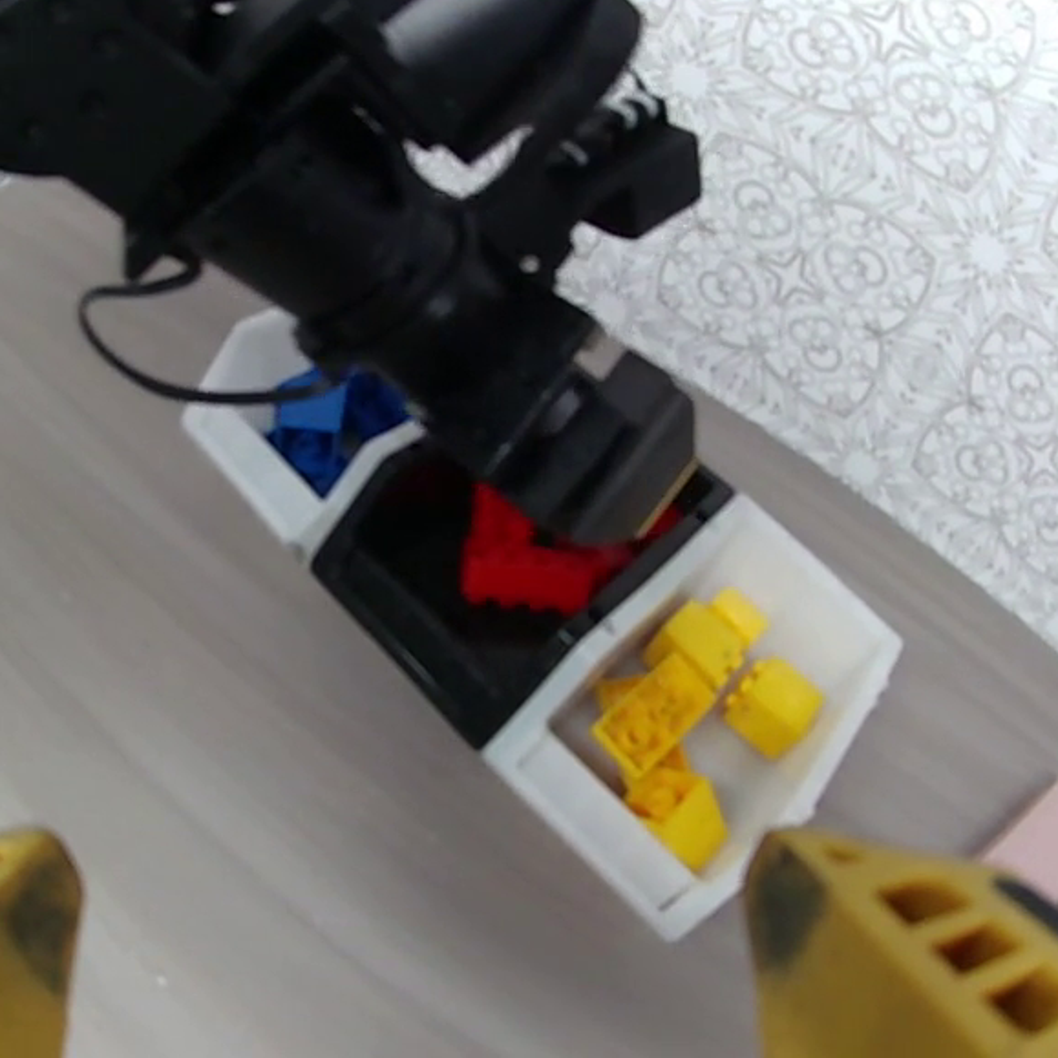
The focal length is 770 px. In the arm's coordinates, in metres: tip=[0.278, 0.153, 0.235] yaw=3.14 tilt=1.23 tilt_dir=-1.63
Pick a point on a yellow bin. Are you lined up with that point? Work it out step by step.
Yellow bin: at (574, 825)
Going straight down, the gripper lands at: (350, 1014)
Offset right in the picture ≈ 0.089 m
Offset up in the picture ≈ 0.078 m
Picture right, in the arm's axes = (cos(yaw), sin(yaw)) = (cos(3.14), sin(3.14)) = (-1.000, 0.002)
Picture up, in the arm's axes = (-sin(yaw), cos(yaw)) = (-0.002, -1.000)
Move = offset right × picture right + offset up × picture up = 0.089 × (-1.000, 0.002) + 0.078 × (-0.002, -1.000) = (-0.089, -0.078) m
Target = tip + move = (0.278, 0.153) + (-0.089, -0.078) = (0.189, 0.075) m
Distance to move = √((-0.089)² + (-0.078)²) = 0.118 m
Lined up (within 0.02 m)? 0.118 ≥ 0.02, so no
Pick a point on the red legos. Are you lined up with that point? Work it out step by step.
Red legos: at (529, 569)
Going straight down, the gripper lands at: (350, 1014)
Offset right in the picture ≈ 0.077 m
Offset up in the picture ≈ 0.206 m
Picture right, in the arm's axes = (cos(yaw), sin(yaw)) = (cos(3.14), sin(3.14)) = (-1.000, 0.002)
Picture up, in the arm's axes = (-sin(yaw), cos(yaw)) = (-0.002, -1.000)
Move = offset right × picture right + offset up × picture up = 0.077 × (-1.000, 0.002) + 0.206 × (-0.002, -1.000) = (-0.077, -0.206) m
Target = tip + move = (0.278, 0.153) + (-0.077, -0.206) = (0.201, -0.053) m
Distance to move = √((-0.077)² + (-0.206)²) = 0.220 m
Lined up (within 0.02 m)? 0.220 ≥ 0.02, so no
